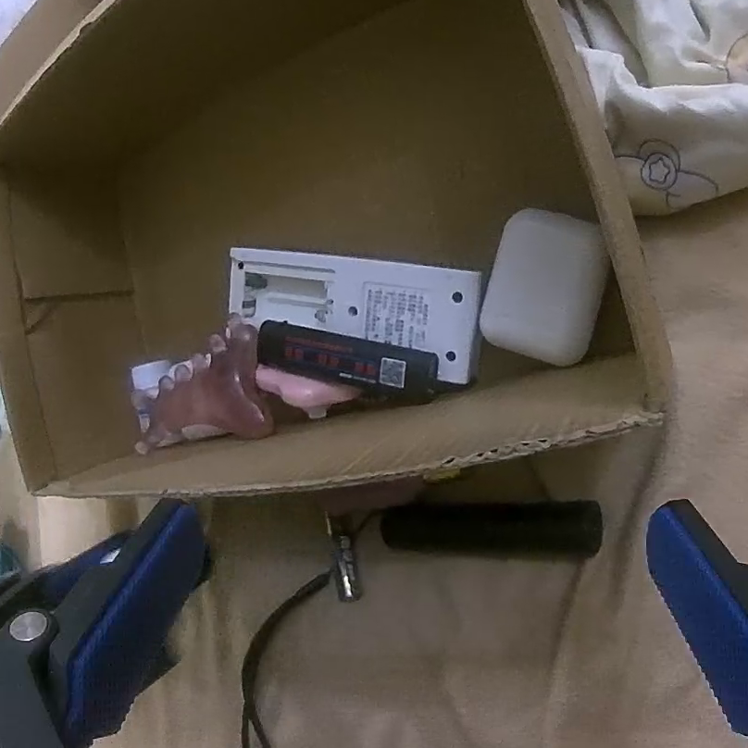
If you push the black cylinder located at column 498, row 527 toward the centre of the photo, on which side of it are you, right or left?
Options: right | left
right
If I stand where the camera is, which way do I move my hand to go from the lanyard to the black cylinder located at column 498, row 527, right or left?
Options: left | right
right
Would shoving the lanyard rightward bring it closer to the middle of the picture?
Options: yes | no
yes
